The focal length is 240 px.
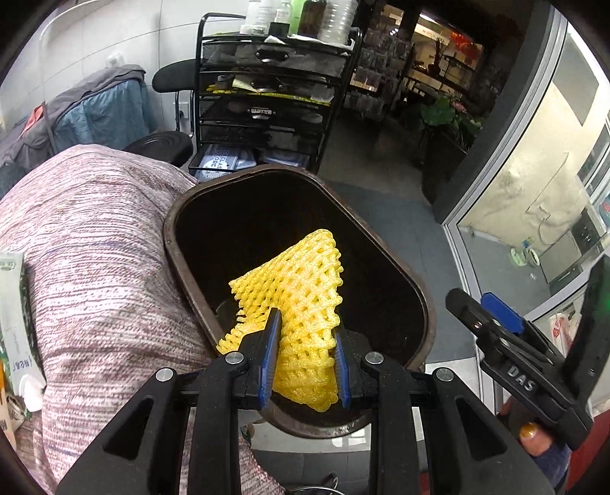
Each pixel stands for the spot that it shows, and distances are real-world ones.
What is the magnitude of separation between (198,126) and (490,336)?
677mm

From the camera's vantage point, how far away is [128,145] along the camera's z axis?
621 millimetres

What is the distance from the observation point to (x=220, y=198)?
0.277m

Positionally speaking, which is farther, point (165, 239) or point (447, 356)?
point (447, 356)

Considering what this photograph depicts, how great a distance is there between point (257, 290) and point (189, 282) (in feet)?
0.282

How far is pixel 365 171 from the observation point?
1.635m

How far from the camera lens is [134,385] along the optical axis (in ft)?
0.307

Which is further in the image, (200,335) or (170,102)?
(170,102)

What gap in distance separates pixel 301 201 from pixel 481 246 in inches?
58.19

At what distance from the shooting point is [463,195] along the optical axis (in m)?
1.143

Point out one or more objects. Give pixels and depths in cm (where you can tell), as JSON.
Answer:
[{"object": "dark brown bin", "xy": [414, 289], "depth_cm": 24.2}, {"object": "green-and-white tube", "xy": [16, 328]}, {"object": "striped cloth", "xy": [96, 267]}, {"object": "yellow foam net", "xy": [302, 305]}]

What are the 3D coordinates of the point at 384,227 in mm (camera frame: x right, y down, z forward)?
(439, -155, 1266)

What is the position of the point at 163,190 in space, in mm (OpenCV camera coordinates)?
(-183, -84, 252)

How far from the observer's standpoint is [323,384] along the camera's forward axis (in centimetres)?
9.2

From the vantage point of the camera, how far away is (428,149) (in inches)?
63.49

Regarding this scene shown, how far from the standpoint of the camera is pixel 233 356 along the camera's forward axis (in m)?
0.076

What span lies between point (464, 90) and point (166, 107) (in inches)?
171.51

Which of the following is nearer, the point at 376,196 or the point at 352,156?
the point at 376,196
